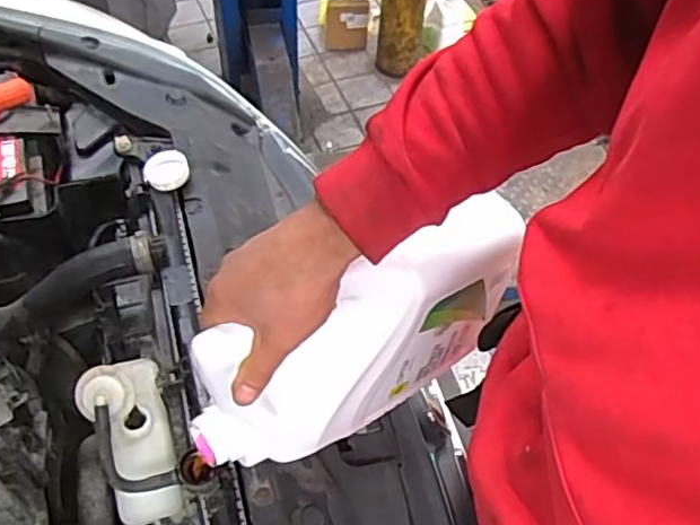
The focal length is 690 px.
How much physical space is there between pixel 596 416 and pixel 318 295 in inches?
8.00

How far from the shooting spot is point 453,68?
0.42 m

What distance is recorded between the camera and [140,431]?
0.66 meters

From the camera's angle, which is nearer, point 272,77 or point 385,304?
point 385,304

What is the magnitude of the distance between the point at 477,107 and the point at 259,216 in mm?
487

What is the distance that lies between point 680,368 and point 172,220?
61.9cm

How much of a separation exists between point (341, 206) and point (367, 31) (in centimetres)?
209.1

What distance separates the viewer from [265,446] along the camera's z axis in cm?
57.9

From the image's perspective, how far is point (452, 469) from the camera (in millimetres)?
822

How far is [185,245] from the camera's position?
0.77 meters

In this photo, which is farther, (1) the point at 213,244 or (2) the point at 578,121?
(1) the point at 213,244

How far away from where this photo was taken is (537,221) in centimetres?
35.5

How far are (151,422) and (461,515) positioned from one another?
368 millimetres

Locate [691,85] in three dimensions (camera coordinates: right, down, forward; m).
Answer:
(0.118, -0.061, 0.248)

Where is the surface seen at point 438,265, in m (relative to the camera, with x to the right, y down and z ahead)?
(0.067, 0.003, 0.532)

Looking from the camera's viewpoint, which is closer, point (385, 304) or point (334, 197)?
point (334, 197)

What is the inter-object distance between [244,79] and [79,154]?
47.00 inches

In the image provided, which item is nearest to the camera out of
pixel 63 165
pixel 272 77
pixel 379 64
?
pixel 63 165

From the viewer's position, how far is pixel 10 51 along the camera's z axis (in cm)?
94.0

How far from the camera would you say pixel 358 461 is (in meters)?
0.72

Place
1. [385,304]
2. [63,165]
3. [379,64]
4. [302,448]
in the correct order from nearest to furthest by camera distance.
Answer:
[385,304] < [302,448] < [63,165] < [379,64]

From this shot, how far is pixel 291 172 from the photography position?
0.98 m

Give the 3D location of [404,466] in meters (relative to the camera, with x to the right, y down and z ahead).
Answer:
(0.058, 0.216, 0.726)
